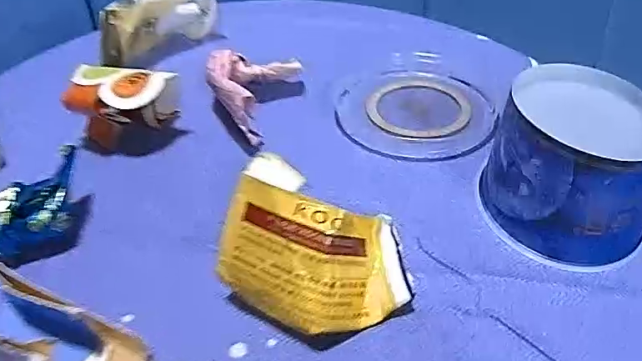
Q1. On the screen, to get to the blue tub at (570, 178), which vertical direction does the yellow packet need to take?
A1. Up

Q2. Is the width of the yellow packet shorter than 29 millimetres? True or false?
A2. False

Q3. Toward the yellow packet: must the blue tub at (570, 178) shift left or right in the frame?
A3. Left

